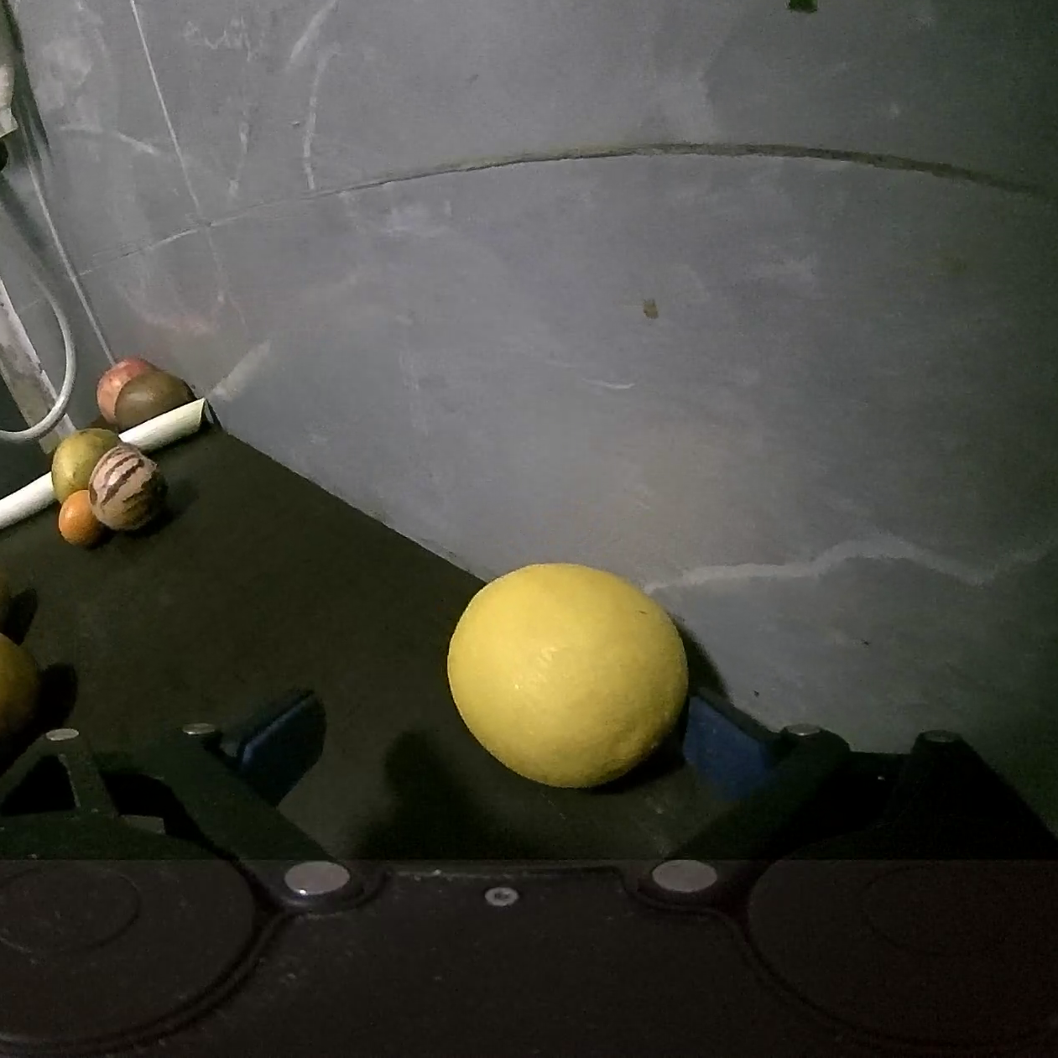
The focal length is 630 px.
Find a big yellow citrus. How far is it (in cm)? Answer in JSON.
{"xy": [569, 674], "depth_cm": 13.9}
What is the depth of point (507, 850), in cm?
15.5
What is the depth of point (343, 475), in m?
0.279
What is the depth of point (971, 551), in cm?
8.5
